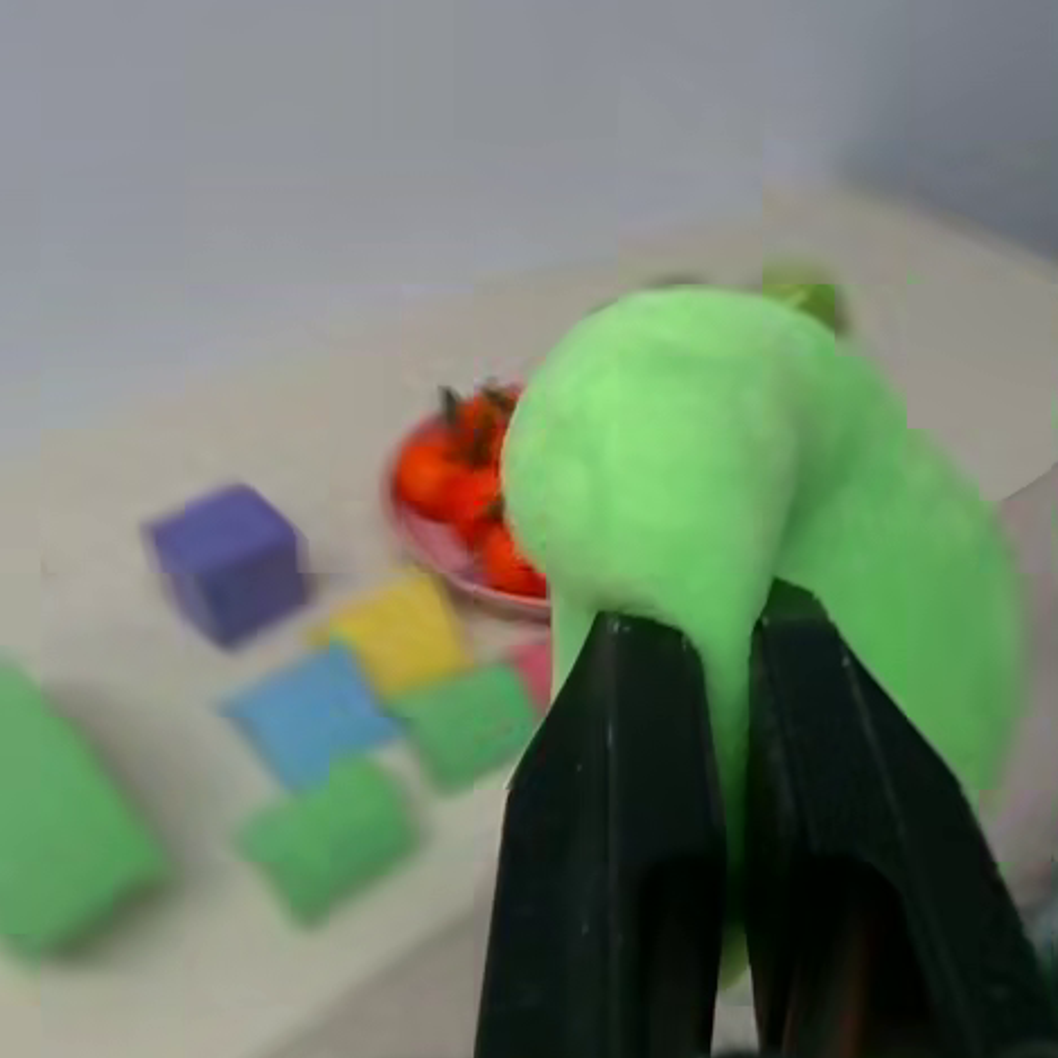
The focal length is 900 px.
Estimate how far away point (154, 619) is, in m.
0.401
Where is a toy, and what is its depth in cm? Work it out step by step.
Pixel: (228, 553)
Opposite edges: (201, 497), (266, 626)
Size in pixels = sqrt((266 - 201)^2 + (626 - 497)^2) = 144 px
True size: about 6.4 cm
Distance from the camera = focal length * true size / size in pixels = 900 * 6.4 / 144 = 40.0 cm
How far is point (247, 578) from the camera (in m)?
0.375
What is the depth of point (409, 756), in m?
0.343
